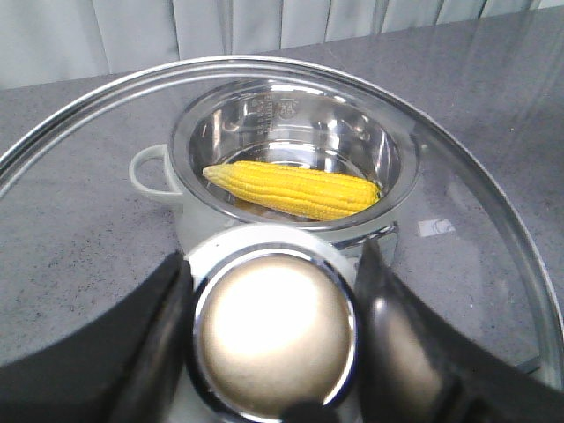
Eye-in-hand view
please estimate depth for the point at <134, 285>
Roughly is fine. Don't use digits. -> seventeen inches
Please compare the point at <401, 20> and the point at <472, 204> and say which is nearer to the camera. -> the point at <472, 204>
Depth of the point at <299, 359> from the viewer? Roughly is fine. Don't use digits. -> four inches
